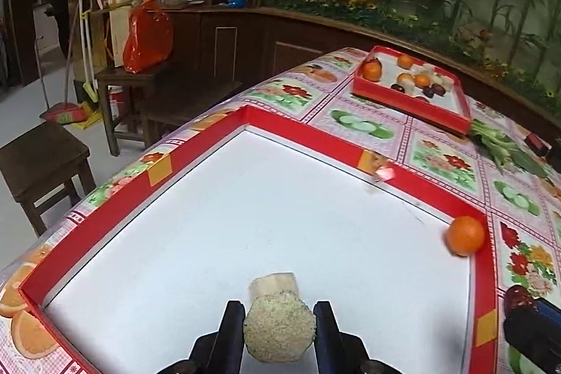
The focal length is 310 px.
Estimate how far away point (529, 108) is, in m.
0.865
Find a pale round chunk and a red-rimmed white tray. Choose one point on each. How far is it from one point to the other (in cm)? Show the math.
Pale round chunk: pixel (277, 326), depth ~ 10.1 cm
Red-rimmed white tray: pixel (123, 233), depth ~ 18.5 cm
Offset in the image plane ~ 10.7 cm
Depth offset = 18.5 - 10.1 = 8.4 cm
Total distance = sqrt(offset in the image plane**2 + depth offset**2) = sqrt(10.7**2 + 8.4**2) = 13.6 cm
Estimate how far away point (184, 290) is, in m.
0.166
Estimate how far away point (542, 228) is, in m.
0.271
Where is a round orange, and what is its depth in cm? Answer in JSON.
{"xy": [465, 236], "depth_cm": 20.4}
